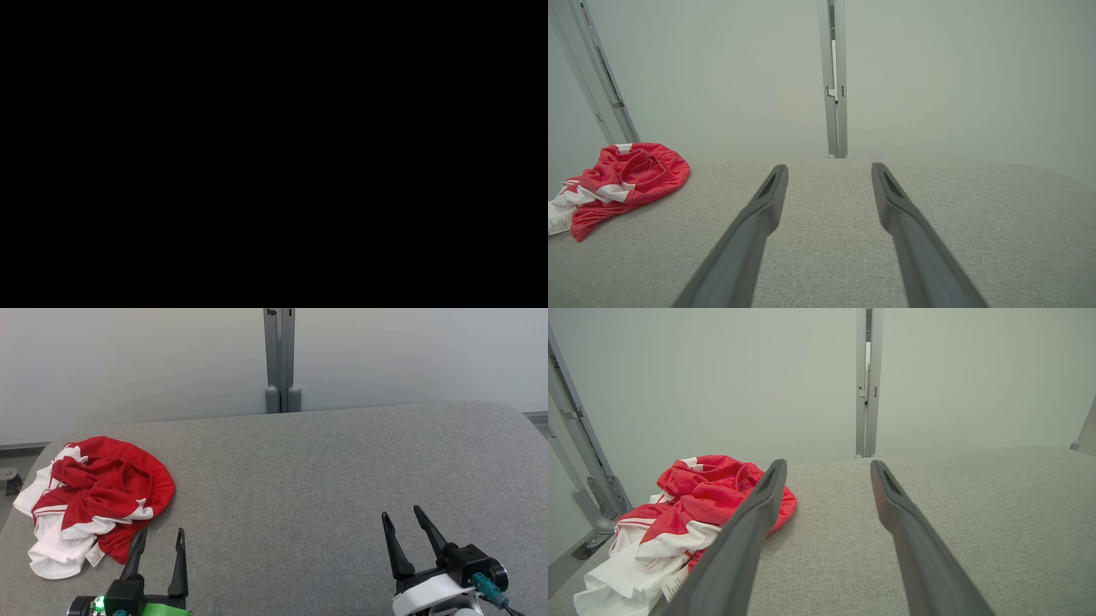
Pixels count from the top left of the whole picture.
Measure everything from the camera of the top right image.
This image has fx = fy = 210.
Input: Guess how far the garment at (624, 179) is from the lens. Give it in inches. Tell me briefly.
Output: From the lens, the garment at (624, 179) is about 15.1 inches away.
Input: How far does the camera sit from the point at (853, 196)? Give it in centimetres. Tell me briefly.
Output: The point at (853, 196) lies at roughly 35.5 centimetres from the camera.
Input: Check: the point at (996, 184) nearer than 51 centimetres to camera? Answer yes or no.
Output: Yes
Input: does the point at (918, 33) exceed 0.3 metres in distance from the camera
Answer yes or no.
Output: Yes
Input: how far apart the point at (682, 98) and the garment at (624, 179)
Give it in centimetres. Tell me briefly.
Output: The Euclidean distance from the point at (682, 98) to the garment at (624, 179) measures 64.0 centimetres.
